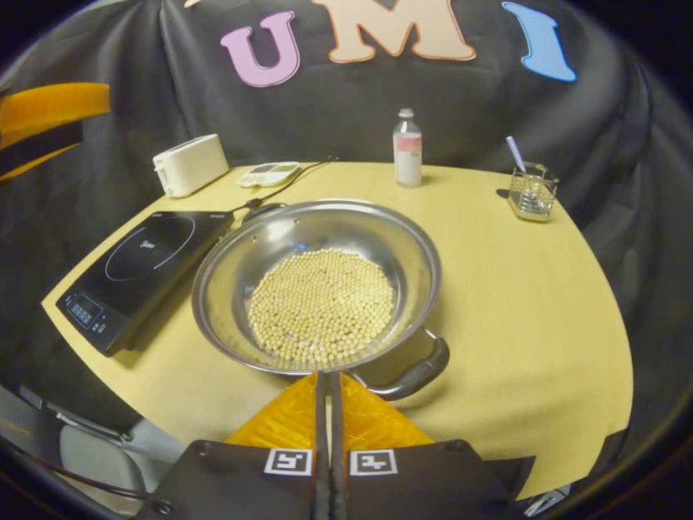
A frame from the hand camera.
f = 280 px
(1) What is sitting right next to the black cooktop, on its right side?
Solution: A wide metal pan is next to the cooktop on its right.
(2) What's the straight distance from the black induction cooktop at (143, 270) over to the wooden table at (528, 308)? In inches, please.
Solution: 21.5 in.
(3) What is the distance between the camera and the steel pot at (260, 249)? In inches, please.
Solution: 13.8 in.
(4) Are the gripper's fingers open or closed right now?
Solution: The gripper looks closed, with its two fingers nearly touching.
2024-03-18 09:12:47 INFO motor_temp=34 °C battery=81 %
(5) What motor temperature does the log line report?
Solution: The log line reports a motor temperature of 34 °C.
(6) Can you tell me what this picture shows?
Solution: It shows a gripper in front of a tabletop with kitchen items and a bottle, with a dark cloth backdrop and colourful letters behind.
